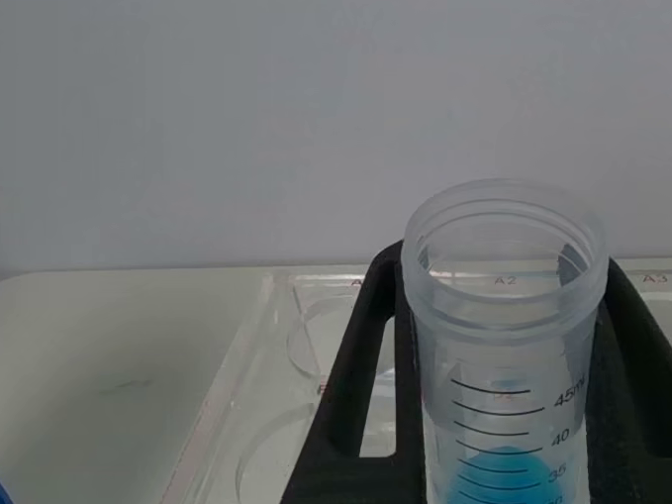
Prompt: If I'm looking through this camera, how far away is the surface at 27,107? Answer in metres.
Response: 0.291 metres.

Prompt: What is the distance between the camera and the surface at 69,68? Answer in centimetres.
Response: 27.4 centimetres.

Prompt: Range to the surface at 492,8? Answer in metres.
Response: 0.215 metres.

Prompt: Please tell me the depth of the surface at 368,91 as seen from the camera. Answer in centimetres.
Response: 24.8 centimetres.

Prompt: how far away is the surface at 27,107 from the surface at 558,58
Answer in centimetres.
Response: 21.7 centimetres.

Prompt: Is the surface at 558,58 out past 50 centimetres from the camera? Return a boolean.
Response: False

